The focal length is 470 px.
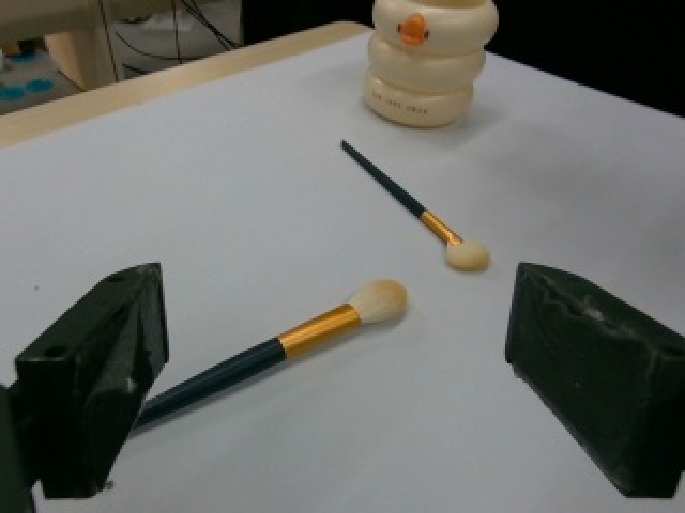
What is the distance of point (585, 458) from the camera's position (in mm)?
223

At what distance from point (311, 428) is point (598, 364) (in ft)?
0.53

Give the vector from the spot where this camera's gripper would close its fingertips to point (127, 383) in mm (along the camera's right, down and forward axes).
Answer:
(-36, 14, -38)

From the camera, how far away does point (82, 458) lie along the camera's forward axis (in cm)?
6.5

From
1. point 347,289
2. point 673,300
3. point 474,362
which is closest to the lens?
point 474,362

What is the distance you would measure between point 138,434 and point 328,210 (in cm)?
19.2

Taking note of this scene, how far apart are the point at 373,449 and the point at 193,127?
30.7cm

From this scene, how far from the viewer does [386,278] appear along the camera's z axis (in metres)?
0.29

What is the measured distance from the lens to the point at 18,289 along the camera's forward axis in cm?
24.8

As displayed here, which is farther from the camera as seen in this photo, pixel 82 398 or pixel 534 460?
pixel 534 460

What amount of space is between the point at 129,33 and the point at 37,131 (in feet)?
6.99

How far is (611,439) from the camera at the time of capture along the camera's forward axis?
2.99 inches

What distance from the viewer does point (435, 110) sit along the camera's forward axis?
16.27 inches

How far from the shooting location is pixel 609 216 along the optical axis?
14.36 inches

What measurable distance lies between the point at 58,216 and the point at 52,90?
1.94 meters

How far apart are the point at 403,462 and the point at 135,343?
0.16 metres

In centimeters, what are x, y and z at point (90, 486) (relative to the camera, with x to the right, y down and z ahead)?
(-3.8, 3.5, 6.7)

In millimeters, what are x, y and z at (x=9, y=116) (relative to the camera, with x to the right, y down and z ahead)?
(-320, -135, 417)

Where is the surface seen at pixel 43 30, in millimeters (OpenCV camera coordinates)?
(-957, -726, 1401)

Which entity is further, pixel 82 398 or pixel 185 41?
pixel 185 41

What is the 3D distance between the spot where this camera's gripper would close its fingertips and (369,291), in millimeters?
146

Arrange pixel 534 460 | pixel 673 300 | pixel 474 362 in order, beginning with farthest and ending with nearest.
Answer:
pixel 673 300 → pixel 474 362 → pixel 534 460

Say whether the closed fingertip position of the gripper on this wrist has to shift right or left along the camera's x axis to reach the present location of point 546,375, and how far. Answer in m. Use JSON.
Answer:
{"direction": "right", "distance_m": 0.038}

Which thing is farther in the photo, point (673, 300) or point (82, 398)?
point (673, 300)

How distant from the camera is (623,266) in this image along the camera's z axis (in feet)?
1.07

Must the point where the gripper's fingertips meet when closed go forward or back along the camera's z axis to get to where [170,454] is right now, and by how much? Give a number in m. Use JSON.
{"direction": "forward", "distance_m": 0.082}

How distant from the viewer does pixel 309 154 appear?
381mm
